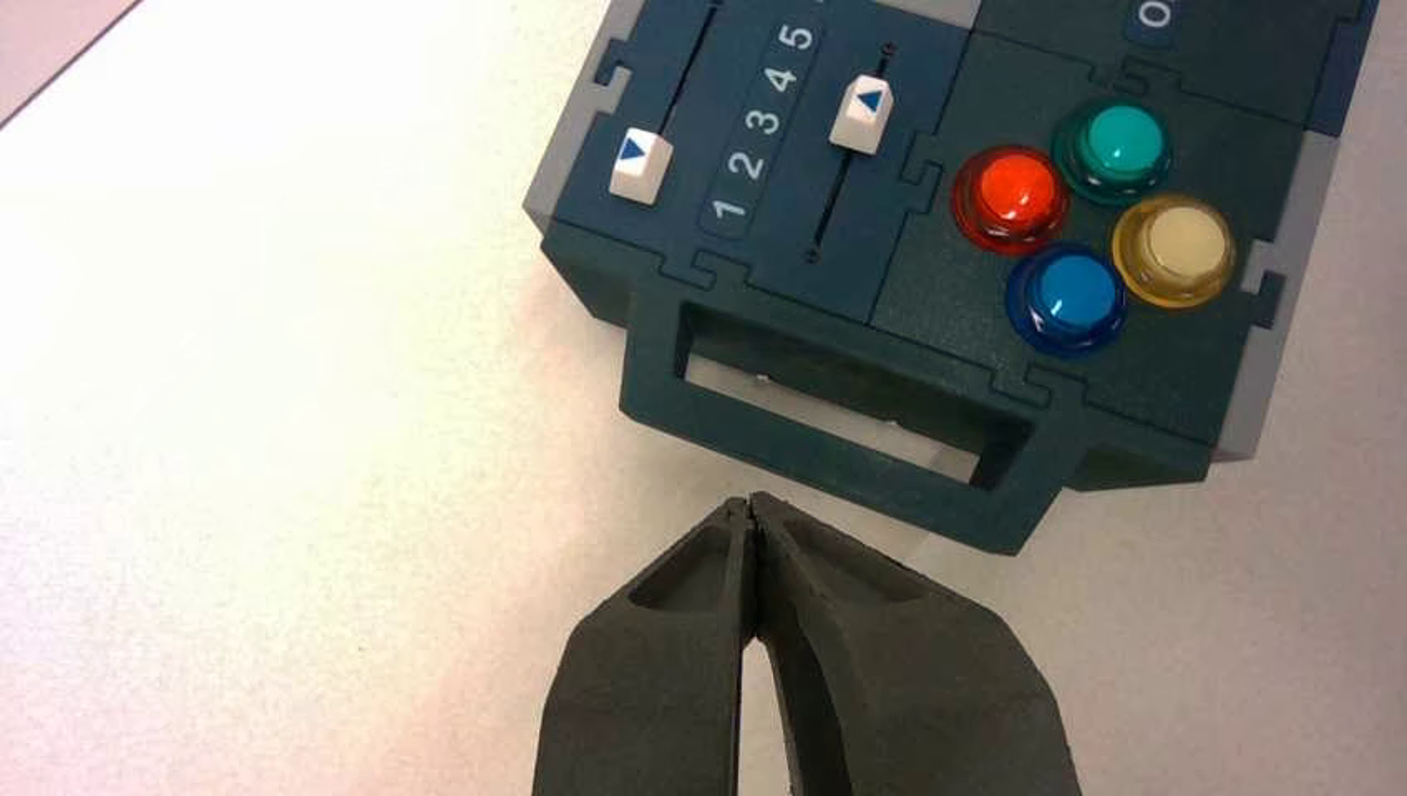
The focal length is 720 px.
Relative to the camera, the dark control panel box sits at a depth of 204 mm.
